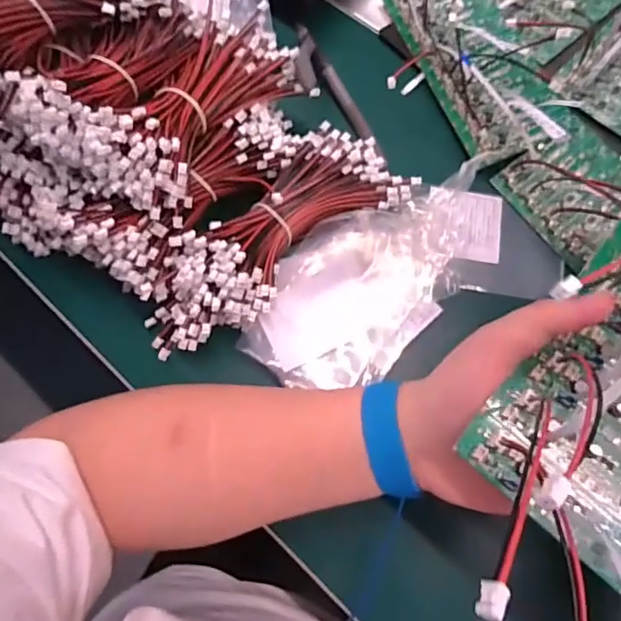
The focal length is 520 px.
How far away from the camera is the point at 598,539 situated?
0.215m

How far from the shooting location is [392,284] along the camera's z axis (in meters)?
0.358

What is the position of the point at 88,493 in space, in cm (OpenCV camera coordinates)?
(-11.5, 9.3, 28.6)

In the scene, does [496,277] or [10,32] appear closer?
[10,32]

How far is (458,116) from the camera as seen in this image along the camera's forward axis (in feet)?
1.291

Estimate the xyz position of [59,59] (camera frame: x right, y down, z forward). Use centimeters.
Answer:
(-17.0, -17.1, 34.4)

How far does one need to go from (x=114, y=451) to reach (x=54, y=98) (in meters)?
0.199

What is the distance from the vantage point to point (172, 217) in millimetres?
338

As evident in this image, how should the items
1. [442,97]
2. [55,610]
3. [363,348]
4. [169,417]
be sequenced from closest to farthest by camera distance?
1. [55,610]
2. [169,417]
3. [363,348]
4. [442,97]

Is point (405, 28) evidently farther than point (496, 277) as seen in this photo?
Yes

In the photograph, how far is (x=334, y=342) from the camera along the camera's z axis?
34.2 centimetres

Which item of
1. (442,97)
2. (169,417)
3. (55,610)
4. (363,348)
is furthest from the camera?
(442,97)

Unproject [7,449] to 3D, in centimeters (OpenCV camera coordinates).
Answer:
(-15.7, 7.0, 28.6)

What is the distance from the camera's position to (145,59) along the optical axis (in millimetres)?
338

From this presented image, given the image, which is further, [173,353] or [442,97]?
[442,97]

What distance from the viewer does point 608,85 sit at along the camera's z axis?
1.316ft

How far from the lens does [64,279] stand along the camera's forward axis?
1.272 feet

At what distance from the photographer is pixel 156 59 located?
0.343 metres

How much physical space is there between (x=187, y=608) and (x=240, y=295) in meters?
0.228

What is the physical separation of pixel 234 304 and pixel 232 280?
1.8 centimetres

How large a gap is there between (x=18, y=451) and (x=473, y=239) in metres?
0.316

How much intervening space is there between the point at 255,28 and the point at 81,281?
220mm

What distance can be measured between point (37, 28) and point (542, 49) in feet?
1.249
